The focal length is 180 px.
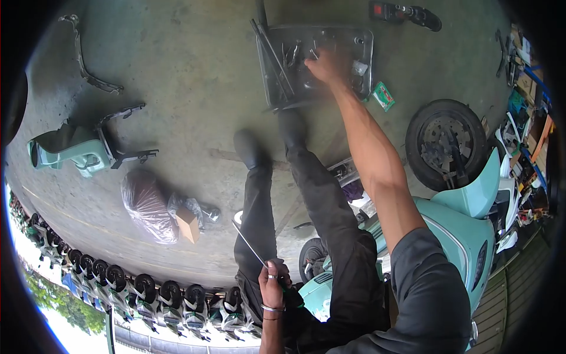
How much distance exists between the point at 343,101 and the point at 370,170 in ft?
0.493

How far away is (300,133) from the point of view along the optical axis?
67.2 cm

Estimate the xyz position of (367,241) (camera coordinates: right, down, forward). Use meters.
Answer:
(0.192, 0.152, 0.369)

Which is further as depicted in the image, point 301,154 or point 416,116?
point 416,116

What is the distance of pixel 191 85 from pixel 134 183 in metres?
0.522

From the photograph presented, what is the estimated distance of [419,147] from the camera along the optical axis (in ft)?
2.244

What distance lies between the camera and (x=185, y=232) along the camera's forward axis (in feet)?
3.210

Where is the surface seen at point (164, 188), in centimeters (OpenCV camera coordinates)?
(-62.1, 6.6, 80.0)

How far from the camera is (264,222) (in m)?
0.564

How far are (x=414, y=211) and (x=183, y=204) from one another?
1018mm

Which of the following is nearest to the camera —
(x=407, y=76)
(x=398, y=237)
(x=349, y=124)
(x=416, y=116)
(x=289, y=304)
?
(x=398, y=237)

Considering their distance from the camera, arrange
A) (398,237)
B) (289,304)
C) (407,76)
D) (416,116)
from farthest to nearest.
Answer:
(416,116) → (407,76) → (289,304) → (398,237)

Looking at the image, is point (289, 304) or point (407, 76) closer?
point (289, 304)

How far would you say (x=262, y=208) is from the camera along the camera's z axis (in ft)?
1.945

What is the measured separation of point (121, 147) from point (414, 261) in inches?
40.95

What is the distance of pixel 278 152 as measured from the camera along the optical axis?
0.813 meters

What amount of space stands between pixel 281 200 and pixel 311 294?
2.052 feet

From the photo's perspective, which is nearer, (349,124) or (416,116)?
(349,124)

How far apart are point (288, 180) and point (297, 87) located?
48.7cm

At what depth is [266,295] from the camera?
0.345 metres

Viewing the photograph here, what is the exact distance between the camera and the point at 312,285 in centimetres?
96.9

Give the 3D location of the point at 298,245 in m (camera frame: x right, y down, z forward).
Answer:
(0.133, 0.642, 1.591)

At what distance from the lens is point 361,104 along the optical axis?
319 mm
